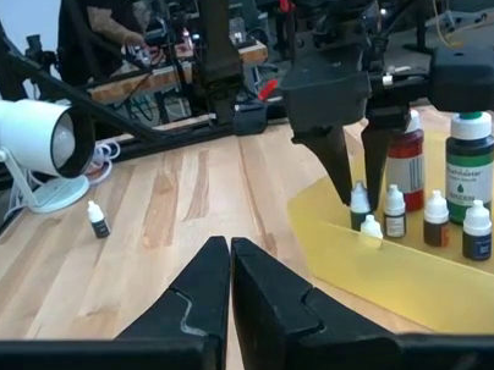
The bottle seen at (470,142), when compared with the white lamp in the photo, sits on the right.
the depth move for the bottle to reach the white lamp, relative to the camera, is farther
